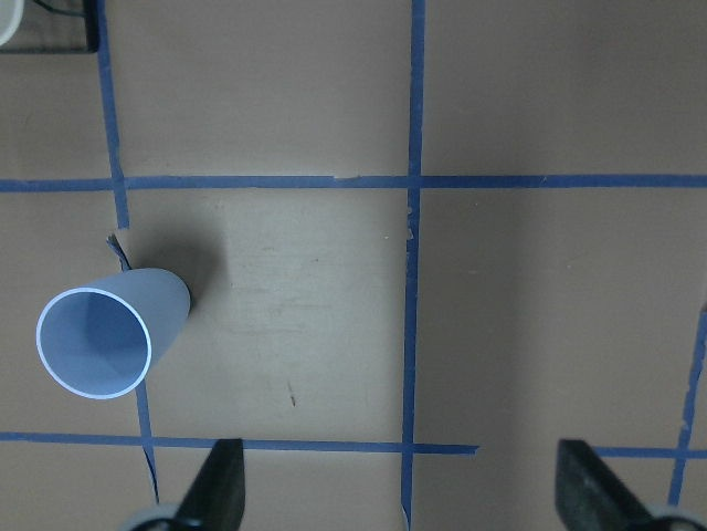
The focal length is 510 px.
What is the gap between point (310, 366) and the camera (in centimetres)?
44.7

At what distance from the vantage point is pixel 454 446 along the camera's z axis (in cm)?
45.8

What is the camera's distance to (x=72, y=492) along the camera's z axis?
492 mm

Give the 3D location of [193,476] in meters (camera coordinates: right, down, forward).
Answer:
(-0.152, 0.196, 0.480)

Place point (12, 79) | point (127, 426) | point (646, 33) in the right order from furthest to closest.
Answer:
point (127, 426), point (12, 79), point (646, 33)

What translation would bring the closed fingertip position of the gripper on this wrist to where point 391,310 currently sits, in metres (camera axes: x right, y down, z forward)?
(0.017, -0.022, 0.270)

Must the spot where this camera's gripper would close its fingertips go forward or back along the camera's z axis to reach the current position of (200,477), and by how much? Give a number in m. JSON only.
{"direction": "back", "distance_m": 0.037}

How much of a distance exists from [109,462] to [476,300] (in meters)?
0.371

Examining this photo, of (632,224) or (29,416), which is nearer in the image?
(632,224)

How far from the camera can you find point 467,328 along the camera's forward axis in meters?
0.431

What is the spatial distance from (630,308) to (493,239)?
0.127 m

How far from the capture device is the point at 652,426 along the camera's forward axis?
443mm

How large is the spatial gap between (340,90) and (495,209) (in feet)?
0.498

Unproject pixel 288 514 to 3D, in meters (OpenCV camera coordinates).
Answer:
(-0.064, 0.234, 0.484)

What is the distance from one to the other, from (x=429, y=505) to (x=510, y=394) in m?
0.132

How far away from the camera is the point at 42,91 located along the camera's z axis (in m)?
0.402

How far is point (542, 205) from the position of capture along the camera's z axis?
1.321ft

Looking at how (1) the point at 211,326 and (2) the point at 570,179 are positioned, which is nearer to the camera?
(2) the point at 570,179

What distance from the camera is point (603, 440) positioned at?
0.448 m

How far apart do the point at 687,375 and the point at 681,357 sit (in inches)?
0.70

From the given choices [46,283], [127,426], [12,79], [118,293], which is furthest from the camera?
[127,426]

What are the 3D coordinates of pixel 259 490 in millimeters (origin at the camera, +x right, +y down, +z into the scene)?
(-91, 209, 480)

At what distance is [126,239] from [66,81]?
5.12 inches

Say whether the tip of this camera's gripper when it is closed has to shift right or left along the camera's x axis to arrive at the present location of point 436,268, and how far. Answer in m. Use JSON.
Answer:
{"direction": "right", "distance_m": 0.053}

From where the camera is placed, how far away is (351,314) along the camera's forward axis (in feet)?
1.421

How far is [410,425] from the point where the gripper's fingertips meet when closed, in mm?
308

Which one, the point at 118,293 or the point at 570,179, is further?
the point at 570,179
